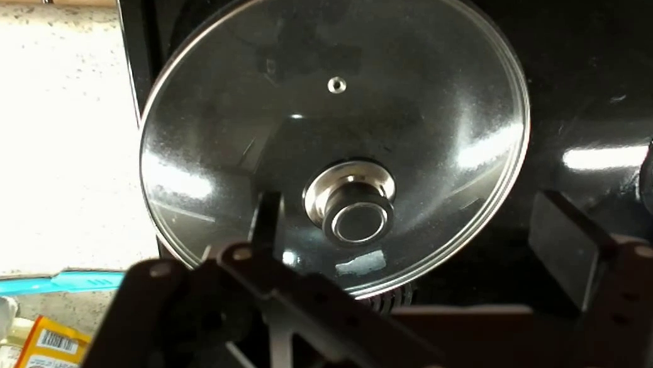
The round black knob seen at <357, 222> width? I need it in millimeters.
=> 42
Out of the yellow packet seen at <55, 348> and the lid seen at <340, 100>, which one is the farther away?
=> yellow packet
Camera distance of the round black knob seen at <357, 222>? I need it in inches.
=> 11.1
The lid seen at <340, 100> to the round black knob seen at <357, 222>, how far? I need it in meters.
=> 0.074
